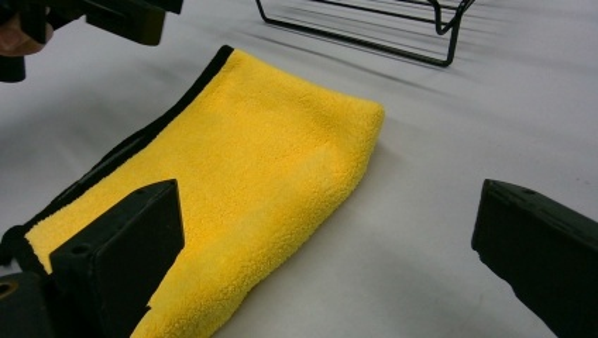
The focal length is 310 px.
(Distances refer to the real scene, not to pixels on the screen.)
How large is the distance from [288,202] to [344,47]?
0.550 ft

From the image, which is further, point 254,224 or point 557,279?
point 254,224

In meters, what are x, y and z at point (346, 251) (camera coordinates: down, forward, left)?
(0.041, 0.153, -0.024)

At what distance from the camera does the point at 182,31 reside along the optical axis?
354 millimetres

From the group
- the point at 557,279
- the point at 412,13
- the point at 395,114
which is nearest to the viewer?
the point at 557,279

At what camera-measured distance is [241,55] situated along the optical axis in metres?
0.224

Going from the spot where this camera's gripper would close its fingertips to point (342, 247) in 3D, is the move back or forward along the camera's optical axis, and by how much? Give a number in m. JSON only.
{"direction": "forward", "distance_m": 0.043}

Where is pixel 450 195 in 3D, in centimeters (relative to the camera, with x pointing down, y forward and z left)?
(1.3, 15.9, -8.0)

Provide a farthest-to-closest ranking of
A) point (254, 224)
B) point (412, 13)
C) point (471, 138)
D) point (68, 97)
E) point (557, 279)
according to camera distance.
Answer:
1. point (68, 97)
2. point (412, 13)
3. point (471, 138)
4. point (254, 224)
5. point (557, 279)

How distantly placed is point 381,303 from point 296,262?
1.75 inches

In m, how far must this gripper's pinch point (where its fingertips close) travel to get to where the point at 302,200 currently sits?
0.042

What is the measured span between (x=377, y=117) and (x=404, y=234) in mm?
62

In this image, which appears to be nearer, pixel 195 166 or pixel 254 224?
pixel 254 224

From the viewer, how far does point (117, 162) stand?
204mm

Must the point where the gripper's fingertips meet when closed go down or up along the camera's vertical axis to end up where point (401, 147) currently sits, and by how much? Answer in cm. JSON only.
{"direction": "up", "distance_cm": 2.2}

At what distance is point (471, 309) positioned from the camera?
126mm

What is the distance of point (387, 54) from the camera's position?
24.2 cm

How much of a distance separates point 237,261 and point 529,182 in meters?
0.149

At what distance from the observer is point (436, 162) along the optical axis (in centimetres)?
17.2

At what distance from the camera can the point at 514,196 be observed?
7.7 centimetres

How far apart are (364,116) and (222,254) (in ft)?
0.331

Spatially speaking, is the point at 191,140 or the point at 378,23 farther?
the point at 378,23

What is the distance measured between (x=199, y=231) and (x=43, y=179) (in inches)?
6.99

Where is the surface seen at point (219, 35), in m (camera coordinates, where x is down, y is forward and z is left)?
(-0.144, 0.327, 0.084)

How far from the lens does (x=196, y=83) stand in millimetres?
229

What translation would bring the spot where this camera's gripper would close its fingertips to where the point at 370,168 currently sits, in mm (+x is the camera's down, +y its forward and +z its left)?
(-9, 68, -34)

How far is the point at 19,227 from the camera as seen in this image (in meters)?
0.213
